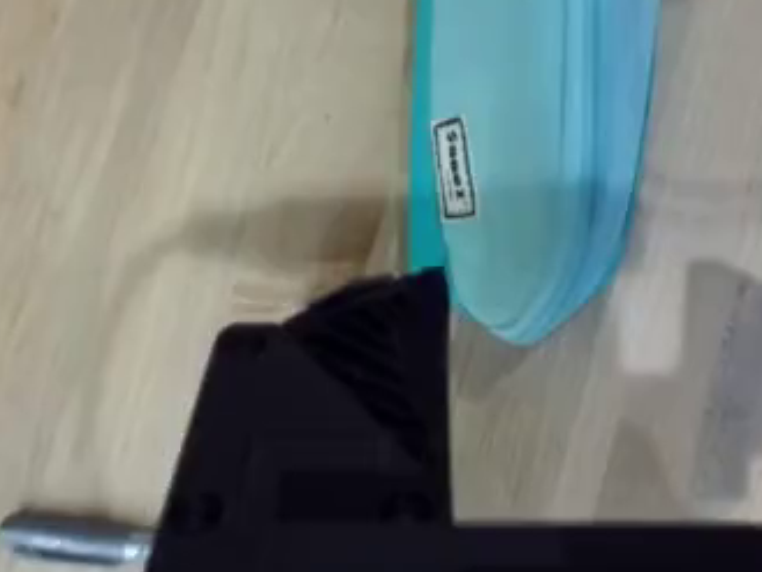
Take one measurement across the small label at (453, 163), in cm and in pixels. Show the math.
Real size ≈ 3.3 cm
Endpoints: (449, 119), (459, 218)
Size in pixels = √((459 - 449)² + (218 - 119)²) = 100 px
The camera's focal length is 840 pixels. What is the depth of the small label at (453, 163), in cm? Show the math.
Distance from the camera = focal length × real size / size in pixels = 840 × 3.3 / 100 = 27.7 cm
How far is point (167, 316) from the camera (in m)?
0.314
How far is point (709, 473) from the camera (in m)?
0.316
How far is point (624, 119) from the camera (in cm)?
24.3
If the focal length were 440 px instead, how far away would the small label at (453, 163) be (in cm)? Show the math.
Distance from the camera = focal length × real size / size in pixels = 440 × 3.3 / 100 = 14.5 cm
